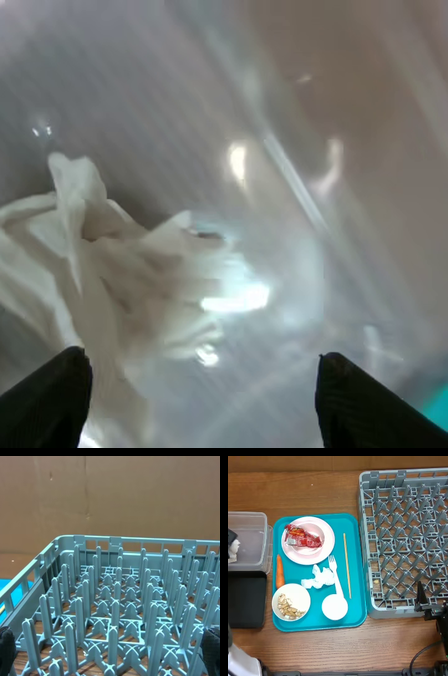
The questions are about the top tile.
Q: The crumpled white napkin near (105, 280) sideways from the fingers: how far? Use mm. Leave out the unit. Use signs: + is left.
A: 40
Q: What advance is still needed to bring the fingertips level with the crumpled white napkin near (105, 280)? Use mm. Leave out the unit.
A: 67
